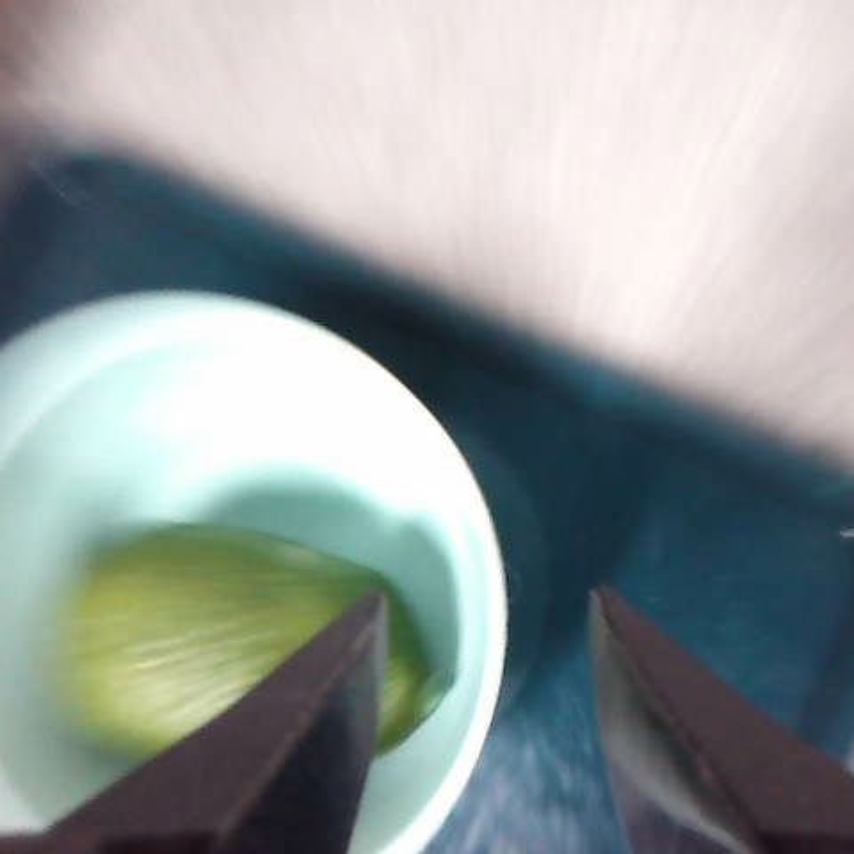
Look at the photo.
up/down move to align with the bowl @ (x=8, y=463) (tool frame): Up 0.3 cm
up/down move to align with the avocado @ (x=194, y=630) (tool frame): Down 2.0 cm
fingertips → the tray @ (x=701, y=516): 8.7 cm
left/right shift for the bowl @ (x=8, y=463): Left 10.2 cm
